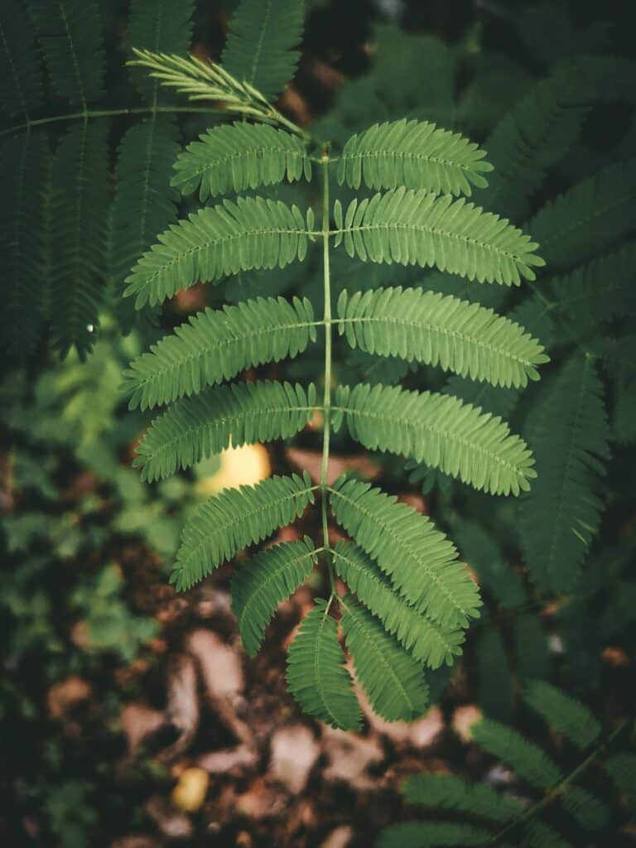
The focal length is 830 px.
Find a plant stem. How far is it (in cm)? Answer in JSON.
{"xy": [327, 361], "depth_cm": 17.3}
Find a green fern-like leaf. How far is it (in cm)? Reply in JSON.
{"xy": [565, 475], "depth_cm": 19.8}
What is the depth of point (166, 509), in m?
0.28
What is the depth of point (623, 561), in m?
0.24
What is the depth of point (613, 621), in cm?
24.0
